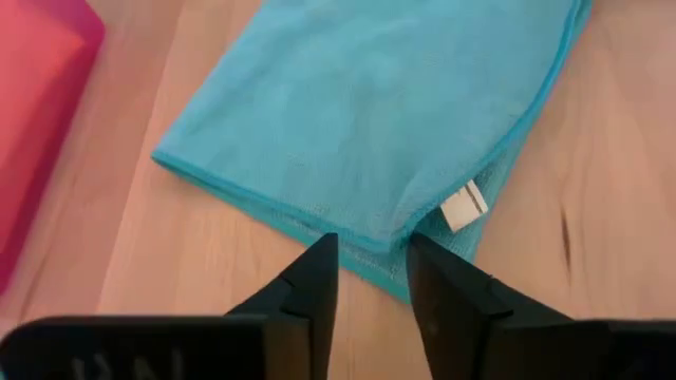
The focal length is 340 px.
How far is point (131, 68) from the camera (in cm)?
25.5
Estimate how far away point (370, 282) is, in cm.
15.9
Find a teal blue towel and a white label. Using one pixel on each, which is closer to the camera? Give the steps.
Teal blue towel: at (367, 101), depth ≈ 19.4 cm
White label: at (463, 207), depth ≈ 15.2 cm
Comparison: 15.2 < 19.4
Answer: white label
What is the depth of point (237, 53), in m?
0.231
